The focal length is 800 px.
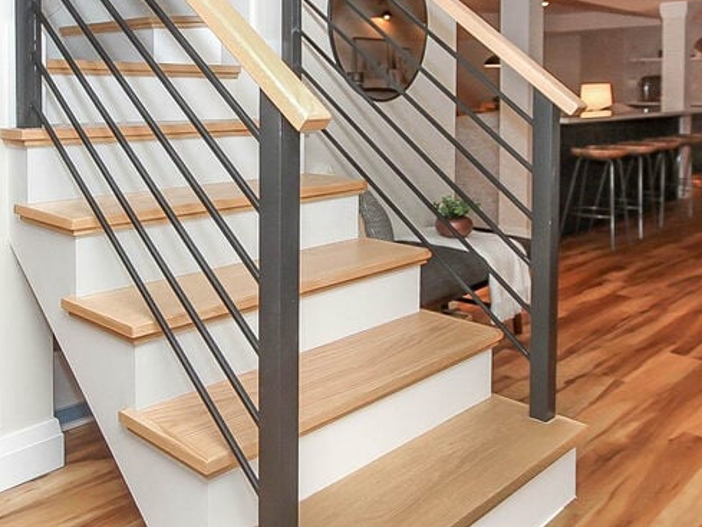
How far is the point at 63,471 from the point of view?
2562mm

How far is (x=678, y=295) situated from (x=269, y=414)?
13.4ft

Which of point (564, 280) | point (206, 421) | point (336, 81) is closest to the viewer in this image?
point (206, 421)

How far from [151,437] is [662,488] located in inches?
65.8

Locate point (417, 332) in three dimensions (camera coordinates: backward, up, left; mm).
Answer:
(-2536, -204, -189)

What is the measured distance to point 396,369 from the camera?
2.22m

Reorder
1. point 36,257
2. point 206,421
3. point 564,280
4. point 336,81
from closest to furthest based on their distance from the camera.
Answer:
point 206,421 < point 36,257 < point 336,81 < point 564,280

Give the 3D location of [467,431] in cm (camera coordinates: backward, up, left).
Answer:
(-240, -47, -31)

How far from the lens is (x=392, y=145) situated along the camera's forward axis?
365 centimetres

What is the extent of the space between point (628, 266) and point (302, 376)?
414cm

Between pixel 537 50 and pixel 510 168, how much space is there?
92cm

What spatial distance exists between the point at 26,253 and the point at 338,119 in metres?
1.55

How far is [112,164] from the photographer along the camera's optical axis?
2337 mm

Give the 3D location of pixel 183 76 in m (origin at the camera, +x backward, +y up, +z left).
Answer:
(-2.71, 0.66, 0.59)

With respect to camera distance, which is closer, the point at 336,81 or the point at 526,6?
the point at 336,81

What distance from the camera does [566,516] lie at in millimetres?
2473

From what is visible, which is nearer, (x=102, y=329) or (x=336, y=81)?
(x=102, y=329)

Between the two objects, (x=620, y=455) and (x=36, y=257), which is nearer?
(x=36, y=257)

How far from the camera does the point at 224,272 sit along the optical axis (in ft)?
7.58

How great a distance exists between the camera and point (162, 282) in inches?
83.7

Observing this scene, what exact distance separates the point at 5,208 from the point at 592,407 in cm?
229

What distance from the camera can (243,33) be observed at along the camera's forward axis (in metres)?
1.43

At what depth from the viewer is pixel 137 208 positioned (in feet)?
7.04
